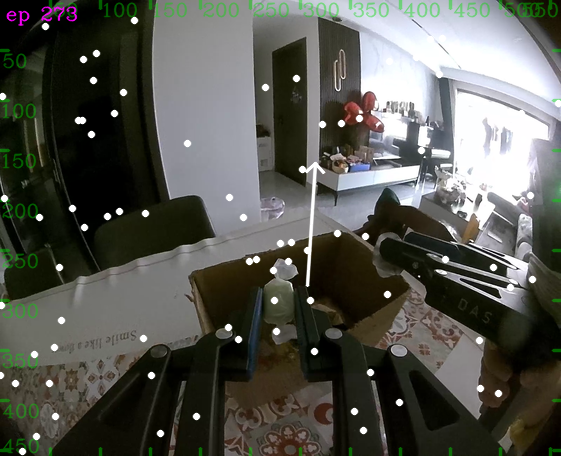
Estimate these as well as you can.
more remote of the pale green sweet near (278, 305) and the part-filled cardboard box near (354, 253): The part-filled cardboard box
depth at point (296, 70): 2.217 meters
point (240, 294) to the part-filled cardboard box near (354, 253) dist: 0.180 meters
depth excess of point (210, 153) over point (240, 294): 0.881 meters
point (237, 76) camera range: 0.989 meters
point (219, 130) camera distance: 1.130 meters
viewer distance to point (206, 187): 1.276 meters
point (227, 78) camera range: 0.972 meters
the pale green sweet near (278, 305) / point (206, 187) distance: 1.288 meters
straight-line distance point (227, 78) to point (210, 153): 0.482 meters
